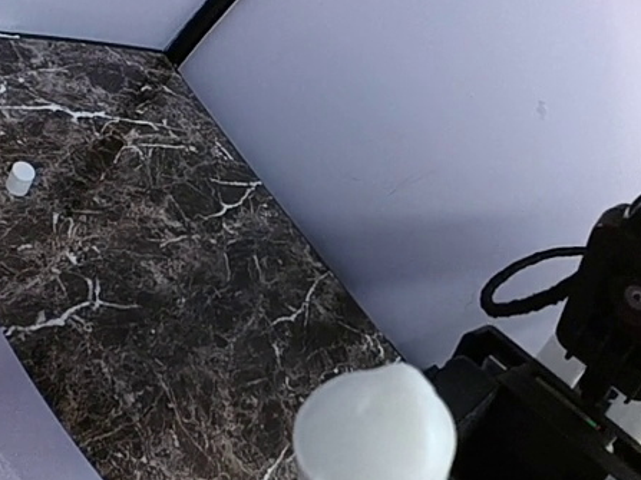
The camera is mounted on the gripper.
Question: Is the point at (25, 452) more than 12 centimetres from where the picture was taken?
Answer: yes

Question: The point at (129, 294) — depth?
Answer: roughly 43.6 centimetres

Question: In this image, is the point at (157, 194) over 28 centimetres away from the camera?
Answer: yes

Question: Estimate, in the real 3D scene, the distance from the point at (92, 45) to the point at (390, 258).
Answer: roughly 57.0 centimetres

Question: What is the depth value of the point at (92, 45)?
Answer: roughly 63.7 centimetres

